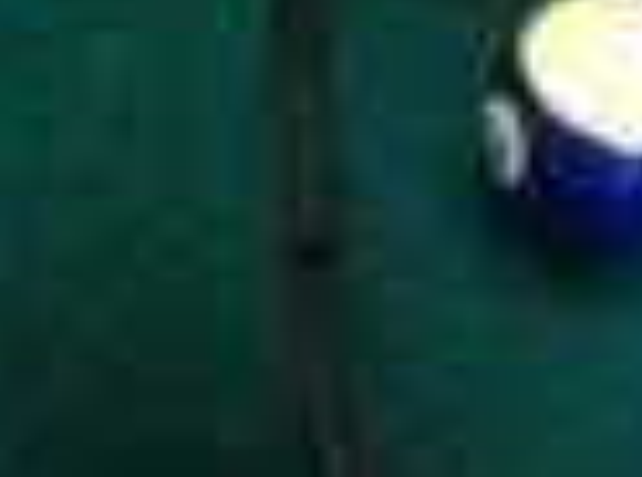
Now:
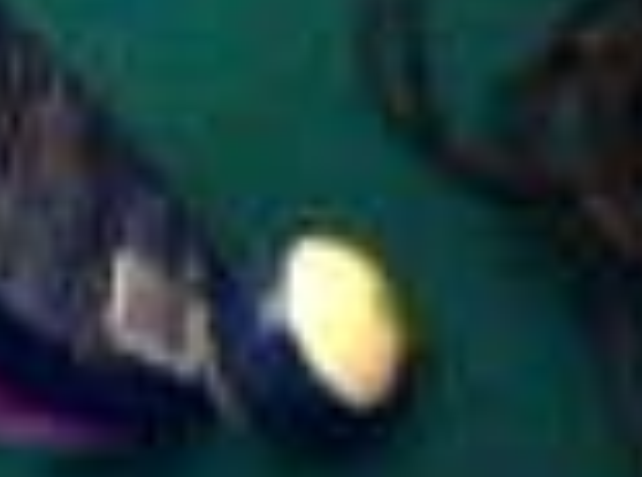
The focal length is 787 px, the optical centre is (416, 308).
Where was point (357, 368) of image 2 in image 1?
out of view
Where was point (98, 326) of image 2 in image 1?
out of view
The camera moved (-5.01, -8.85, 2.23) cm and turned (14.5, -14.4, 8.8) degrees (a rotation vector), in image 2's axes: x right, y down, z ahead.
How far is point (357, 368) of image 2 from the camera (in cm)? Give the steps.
Same point in image 1: out of view, so can't triangulate
Depth by eye ≈ 21.2 cm
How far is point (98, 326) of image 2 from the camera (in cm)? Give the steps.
Same point in image 1: out of view, so can't triangulate
Depth by eye ≈ 20.9 cm
